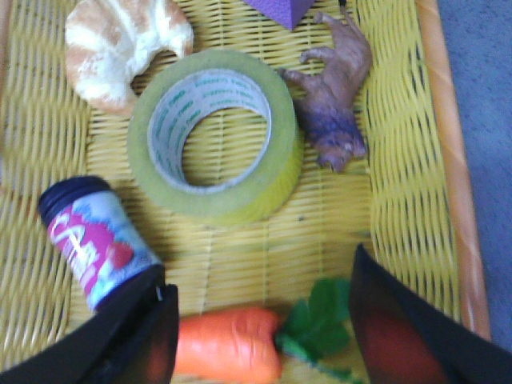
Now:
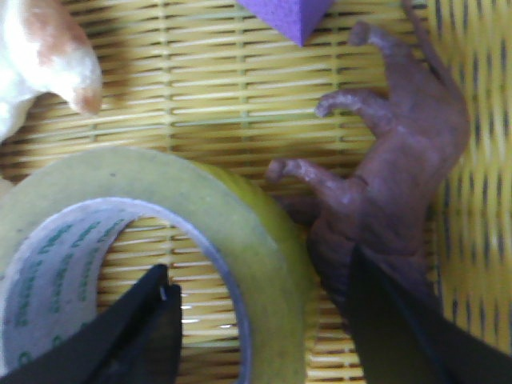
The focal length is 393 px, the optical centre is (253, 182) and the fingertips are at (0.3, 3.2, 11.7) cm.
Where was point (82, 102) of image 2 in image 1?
[185, 49]
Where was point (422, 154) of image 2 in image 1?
[348, 63]
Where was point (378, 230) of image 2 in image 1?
[329, 96]
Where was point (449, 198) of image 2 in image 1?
[368, 99]
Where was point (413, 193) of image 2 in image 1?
[345, 80]
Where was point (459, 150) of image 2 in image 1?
[367, 64]
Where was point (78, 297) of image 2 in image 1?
[174, 151]
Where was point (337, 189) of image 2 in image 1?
[309, 79]
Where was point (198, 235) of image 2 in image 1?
[248, 79]
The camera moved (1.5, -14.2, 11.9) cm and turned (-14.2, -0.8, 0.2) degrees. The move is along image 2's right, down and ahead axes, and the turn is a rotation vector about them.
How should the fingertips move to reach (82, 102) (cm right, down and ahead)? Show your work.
In image 1: (185, 49)
Lens distortion: small
Without the rotation = (185, 49) rotated by (14.2, 0.8, -0.2) degrees = (182, -71)
Parallax in y = -71 − 102 = -173 px
Pixels from centre = -71 − 182 = -253 px
Depth = (focal length × move down − pixels from centre × move ahead) ÷ parallax = (393 × (-14.2) − (-253) × 11.9) ÷ (-173) = (-5580.6 − (-3010.7)) ÷ (-173) = -2569.9 ÷ (-173) = 14.9 cm
Right of the camera = (x − centre x) × depth ÷ focal length = (82 − 253) × 14.9 ÷ 393 = -6.5 cm
Down from the camera = (y − centre y) × depth ÷ focal length = (102 − 182) × 14.9 ÷ 393 = -3.0 cm
Offset = (right, down, depth) − fingertips = (-6.5, -3.0, 14.9) − (0.3, 3.2, 11.7) = (-6.8, -6.2, 3.2) cm
If I closed now, would that point be between the fingertips? no
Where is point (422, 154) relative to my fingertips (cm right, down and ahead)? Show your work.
In image 1: (348, 63)
Lens distortion: small
Without the rotation = (348, 63) rotated by (14.2, 0.8, -0.2) degrees = (365, -56)
Parallax in y = -56 − 154 = -210 px
Pixels from centre = -56 − 182 = -238 px
Depth = (focal length × move down − pixels from centre × move ahead) ÷ parallax = (393 × (-14.2) − (-238) × 11.9) ÷ (-210) = (-5580.6 − (-2832.2)) ÷ (-210) = -2748.4 ÷ (-210) = 13.1 cm
Right of the camera = (x − centre x) × depth ÷ focal length = (422 − 253) × 13.1 ÷ 393 = 5.6 cm
Down from the camera = (y − centre y) × depth ÷ focal length = (154 − 182) × 13.1 ÷ 393 = -0.9 cm
Offset = (right, down, depth) − fingertips = (5.6, -0.9, 13.1) − (0.3, 3.2, 11.7) = (5.3, -4.1, 1.4) cm
If I closed now, would that point be between the fingertips? no
